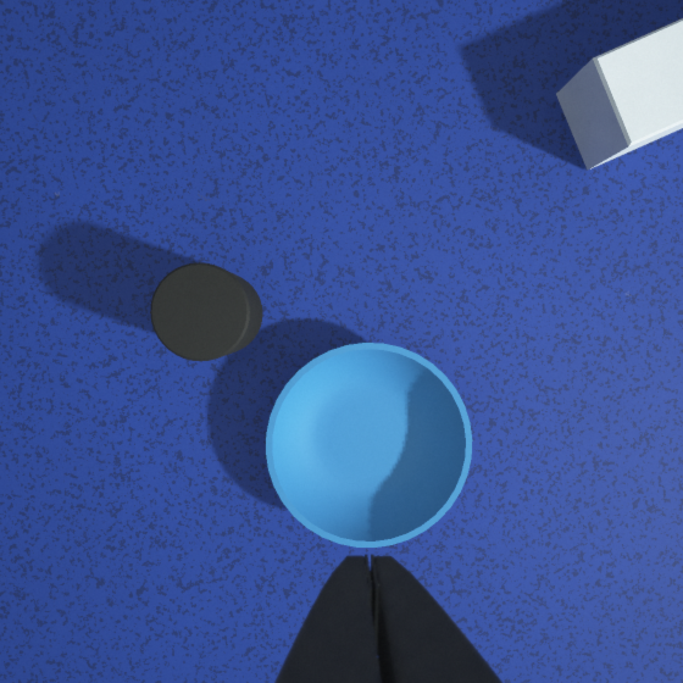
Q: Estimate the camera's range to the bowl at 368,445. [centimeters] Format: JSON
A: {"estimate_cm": 26.4}
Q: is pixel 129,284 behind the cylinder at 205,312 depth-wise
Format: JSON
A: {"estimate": true}
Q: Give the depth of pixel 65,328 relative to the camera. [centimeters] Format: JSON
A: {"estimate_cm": 26.1}
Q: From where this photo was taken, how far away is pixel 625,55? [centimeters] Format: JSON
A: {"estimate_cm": 22.5}
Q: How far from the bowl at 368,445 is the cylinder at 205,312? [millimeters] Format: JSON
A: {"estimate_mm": 105}
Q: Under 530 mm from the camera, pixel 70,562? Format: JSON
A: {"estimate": true}
